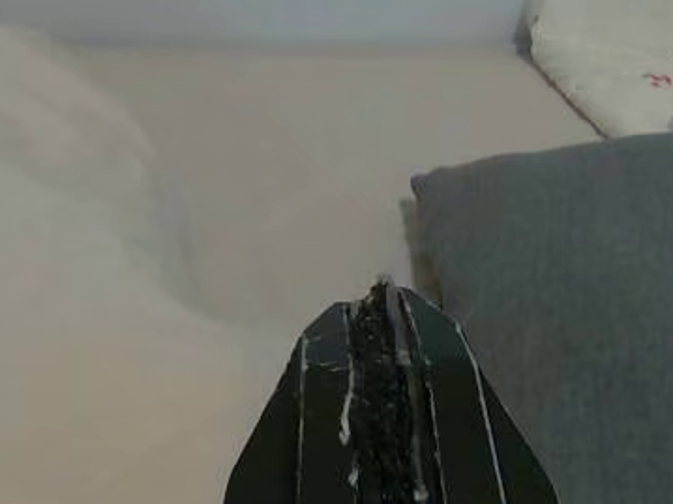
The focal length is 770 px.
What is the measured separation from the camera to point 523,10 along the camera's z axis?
0.900 metres

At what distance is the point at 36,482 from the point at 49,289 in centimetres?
7.2

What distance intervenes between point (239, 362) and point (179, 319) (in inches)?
0.95

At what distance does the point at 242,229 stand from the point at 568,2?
1.733ft

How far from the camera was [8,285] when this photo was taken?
0.805 ft

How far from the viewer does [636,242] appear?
40.1 cm

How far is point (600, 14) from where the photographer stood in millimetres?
866

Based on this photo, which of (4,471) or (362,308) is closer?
(362,308)

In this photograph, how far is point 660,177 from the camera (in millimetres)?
445

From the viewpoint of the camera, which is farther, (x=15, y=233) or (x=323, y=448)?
(x=15, y=233)

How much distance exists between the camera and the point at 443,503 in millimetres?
72

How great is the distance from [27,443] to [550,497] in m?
0.166

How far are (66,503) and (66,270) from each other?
8.8cm

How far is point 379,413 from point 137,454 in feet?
0.471

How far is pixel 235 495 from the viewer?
74mm

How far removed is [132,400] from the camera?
0.716 ft

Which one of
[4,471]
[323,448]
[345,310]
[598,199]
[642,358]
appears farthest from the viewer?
[598,199]

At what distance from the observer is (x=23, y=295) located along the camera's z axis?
9.56 inches

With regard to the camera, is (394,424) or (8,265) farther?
(8,265)

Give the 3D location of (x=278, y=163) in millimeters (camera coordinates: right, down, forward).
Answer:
(-50, -74, 646)

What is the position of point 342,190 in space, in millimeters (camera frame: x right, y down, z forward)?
(3, -49, 617)

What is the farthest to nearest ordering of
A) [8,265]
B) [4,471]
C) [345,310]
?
[8,265] > [4,471] > [345,310]

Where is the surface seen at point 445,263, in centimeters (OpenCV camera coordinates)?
(6.4, 0.7, 46.6)
